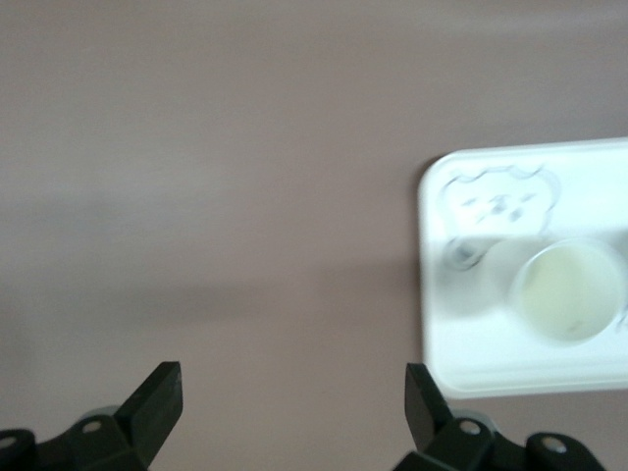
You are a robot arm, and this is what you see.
(1) Can you measure the point at 302,123 to the tray at pixel 471,364?
[A] 0.269 meters [B] 0.152 meters
Solution: [A] 0.269 meters
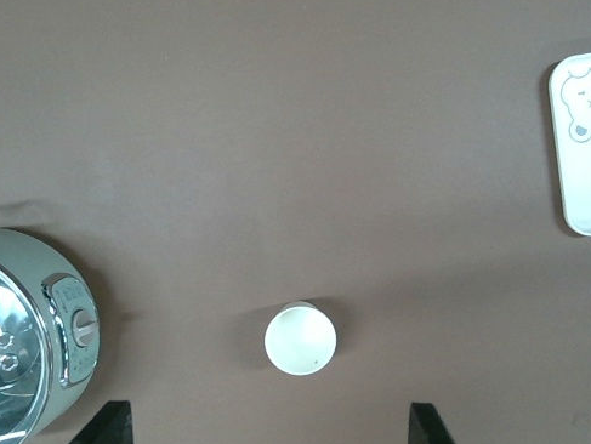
(2) Can you measure the cooker at pixel 44,306 to the point at 113,127?
[A] 0.503 meters [B] 0.232 meters [C] 1.089 meters
Solution: [B] 0.232 meters
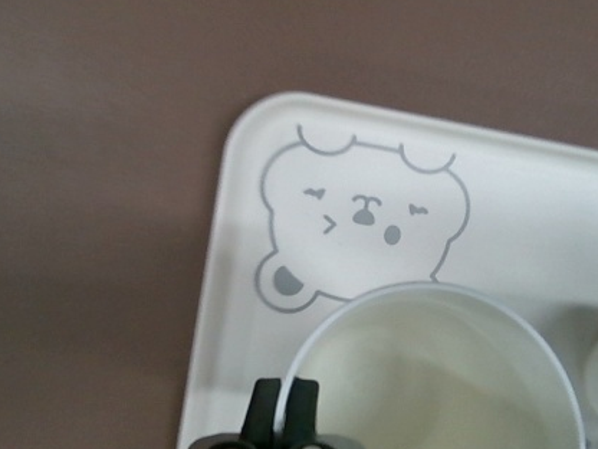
(3) Can you measure the tray at pixel 529,209 to the point at 239,97?
[A] 0.295 meters [B] 0.152 meters [C] 0.079 meters [D] 0.572 meters
Solution: [B] 0.152 meters
